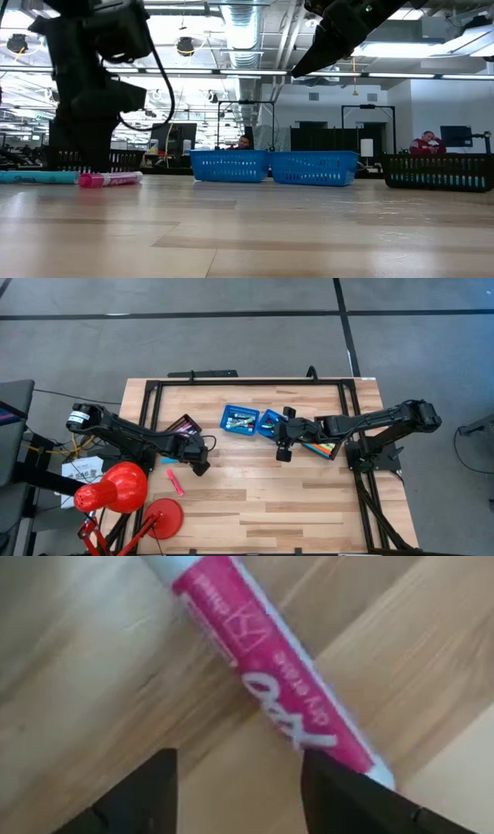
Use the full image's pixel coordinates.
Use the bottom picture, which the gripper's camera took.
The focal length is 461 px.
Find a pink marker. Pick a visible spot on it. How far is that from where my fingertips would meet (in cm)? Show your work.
Where the fingertips would meet: at (243, 772), depth: about 11.0 cm
Pink marker: at (256, 646), depth: about 11.0 cm
Ahead = object depth - fingertip depth = 11.0 - 11.0 = 0.0 cm
Right of the fingertips: about 0.3 cm
Down from the fingertips: about -3.0 cm
Total distance = sqrt(ahead^2 + right^2 + down^2) = sqrt(0.0^2 + 0.3^2 + (-3.0)^2) = 3.0 cm
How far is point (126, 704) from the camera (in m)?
0.128
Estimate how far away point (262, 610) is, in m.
0.111
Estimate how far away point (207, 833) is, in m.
0.133
